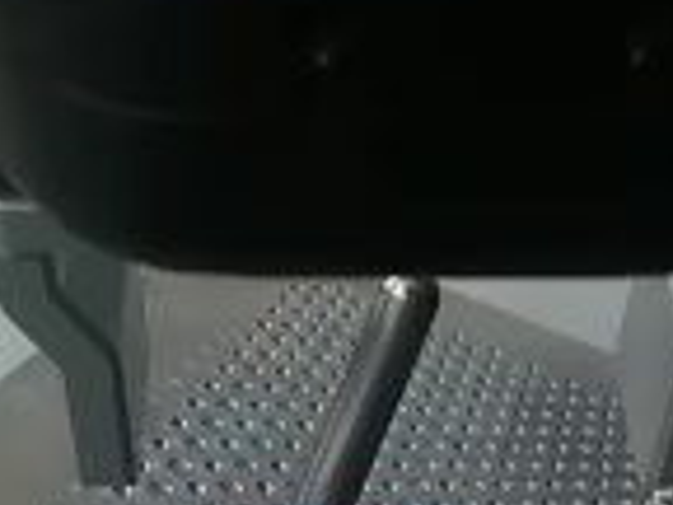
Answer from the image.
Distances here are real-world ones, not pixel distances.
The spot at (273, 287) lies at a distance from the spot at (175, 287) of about 5.9 cm.
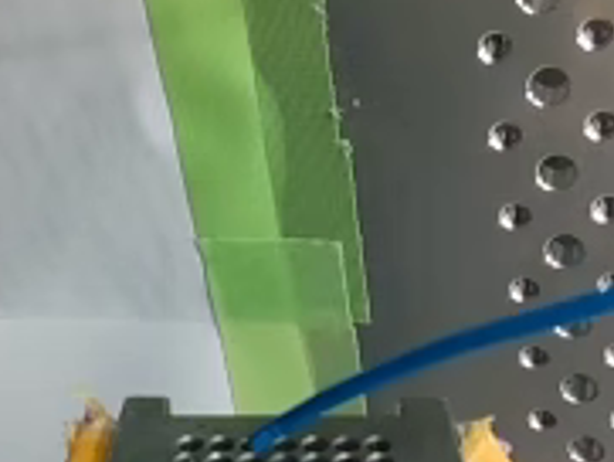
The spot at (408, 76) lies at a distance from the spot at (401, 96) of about 0.5 cm.
